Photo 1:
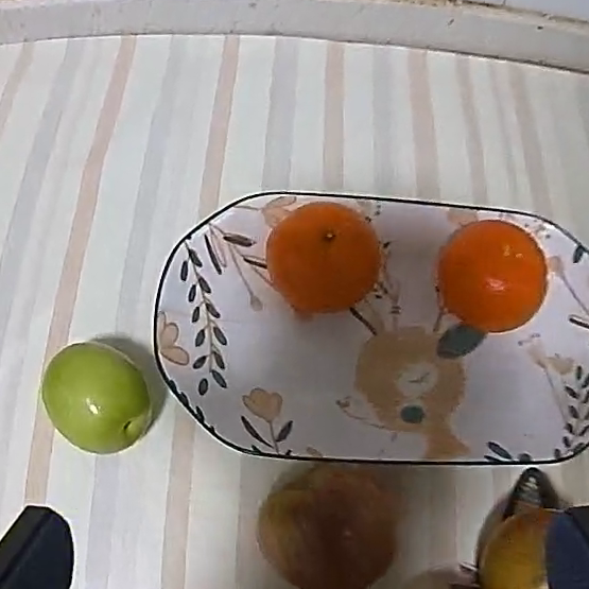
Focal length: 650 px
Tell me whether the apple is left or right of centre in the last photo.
left
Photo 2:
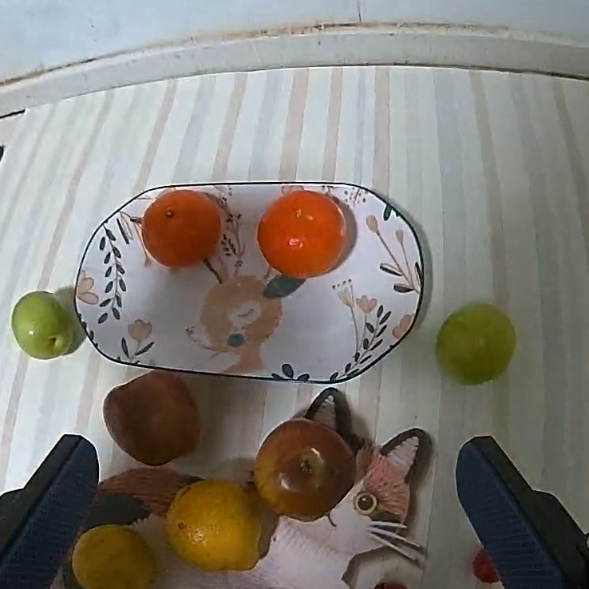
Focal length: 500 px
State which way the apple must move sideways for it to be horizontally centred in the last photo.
right
